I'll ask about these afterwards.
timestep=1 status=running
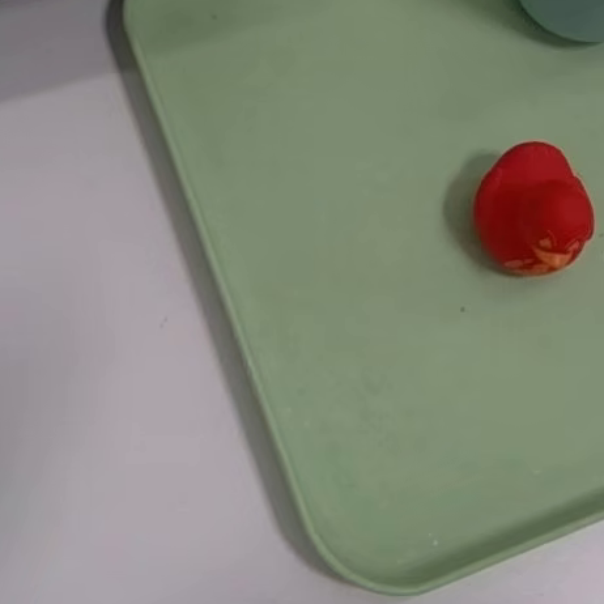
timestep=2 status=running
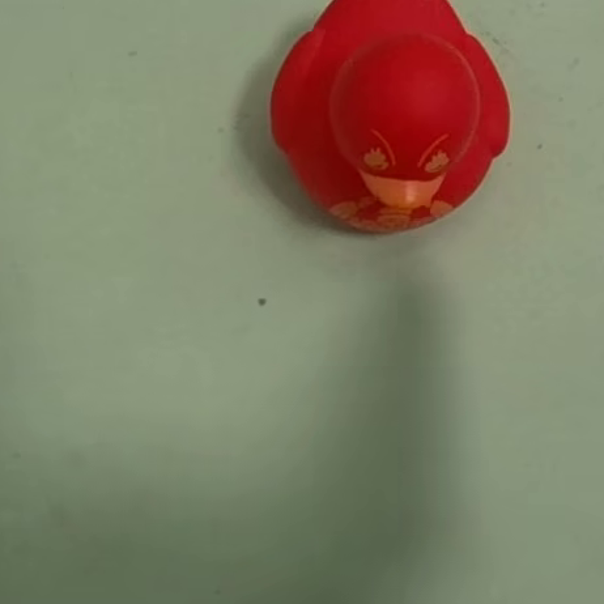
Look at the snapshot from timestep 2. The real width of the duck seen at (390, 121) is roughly 4.5 cm.
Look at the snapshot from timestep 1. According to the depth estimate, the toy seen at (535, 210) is 29.9 cm from the camera.
